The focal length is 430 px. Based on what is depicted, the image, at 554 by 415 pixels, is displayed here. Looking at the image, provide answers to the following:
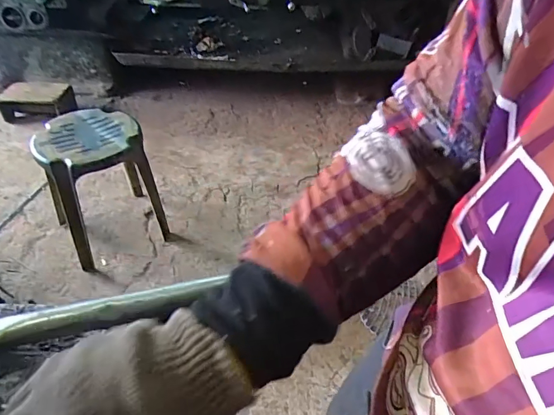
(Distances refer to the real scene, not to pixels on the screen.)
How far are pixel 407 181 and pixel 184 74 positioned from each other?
83.66 inches

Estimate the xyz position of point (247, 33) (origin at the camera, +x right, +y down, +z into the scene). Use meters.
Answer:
(-0.158, -0.943, 2.341)

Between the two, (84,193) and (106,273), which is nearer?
(106,273)

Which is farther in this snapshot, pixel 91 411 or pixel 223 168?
pixel 223 168

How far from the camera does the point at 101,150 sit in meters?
1.289

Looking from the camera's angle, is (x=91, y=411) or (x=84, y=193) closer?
(x=91, y=411)

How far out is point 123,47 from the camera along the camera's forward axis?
6.554ft

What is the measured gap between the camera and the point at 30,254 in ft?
5.226

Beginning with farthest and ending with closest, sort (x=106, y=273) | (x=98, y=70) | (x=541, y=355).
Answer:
(x=98, y=70)
(x=106, y=273)
(x=541, y=355)

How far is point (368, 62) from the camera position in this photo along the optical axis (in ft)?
6.691

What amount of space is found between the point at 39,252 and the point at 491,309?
1695 mm

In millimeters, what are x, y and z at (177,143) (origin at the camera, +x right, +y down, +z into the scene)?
(-471, -306, 2058)

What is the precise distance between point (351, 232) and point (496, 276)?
0.270 ft

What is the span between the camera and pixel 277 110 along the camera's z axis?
7.373 ft

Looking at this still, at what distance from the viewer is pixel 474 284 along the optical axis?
0.242 metres

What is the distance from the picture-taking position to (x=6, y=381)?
317 millimetres

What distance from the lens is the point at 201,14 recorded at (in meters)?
2.399

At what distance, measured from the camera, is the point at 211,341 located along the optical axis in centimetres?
23.9

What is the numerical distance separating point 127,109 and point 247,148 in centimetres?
73.6

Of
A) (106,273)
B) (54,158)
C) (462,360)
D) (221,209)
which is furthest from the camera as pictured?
(221,209)

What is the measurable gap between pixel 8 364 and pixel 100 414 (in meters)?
0.169

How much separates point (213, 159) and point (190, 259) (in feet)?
1.934

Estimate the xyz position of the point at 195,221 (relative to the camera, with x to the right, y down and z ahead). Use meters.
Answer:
(-0.319, 0.053, 1.690)
